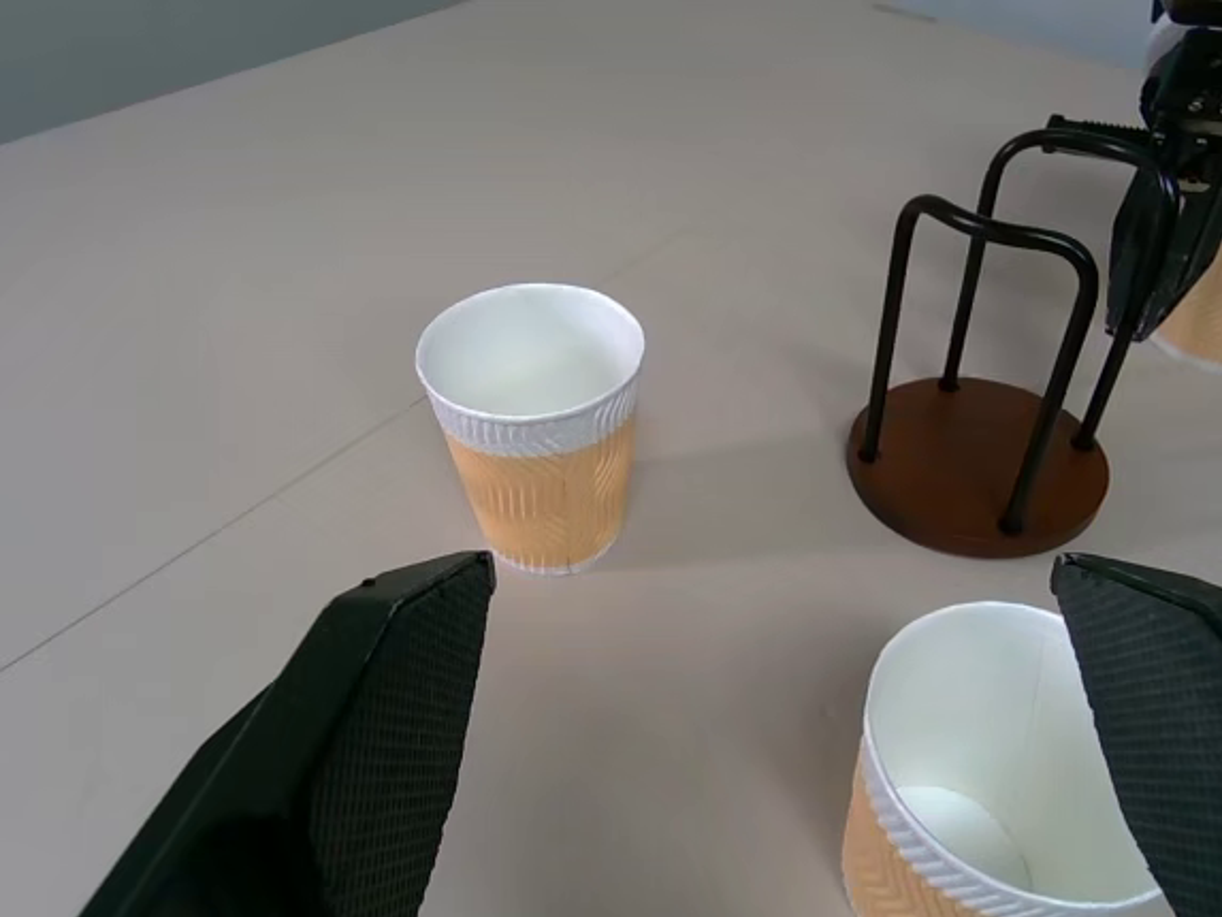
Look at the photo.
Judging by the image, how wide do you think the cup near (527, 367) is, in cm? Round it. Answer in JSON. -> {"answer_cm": 6}
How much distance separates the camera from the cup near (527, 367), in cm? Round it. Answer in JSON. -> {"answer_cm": 30}
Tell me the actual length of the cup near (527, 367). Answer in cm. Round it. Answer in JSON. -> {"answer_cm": 10}
